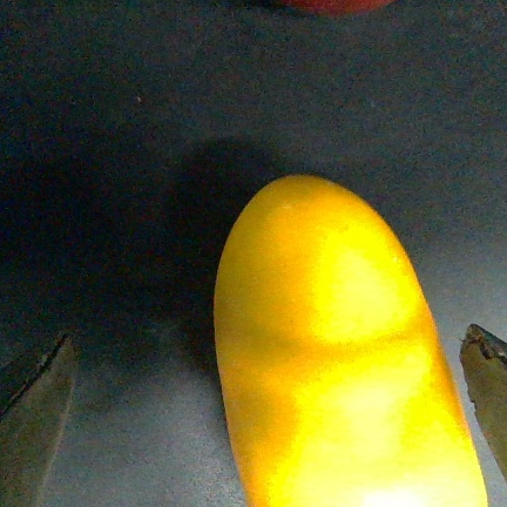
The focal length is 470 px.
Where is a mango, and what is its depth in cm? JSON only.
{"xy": [338, 356], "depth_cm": 9.7}
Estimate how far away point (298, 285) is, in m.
0.102
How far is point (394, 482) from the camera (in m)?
0.092
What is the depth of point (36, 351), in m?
0.087
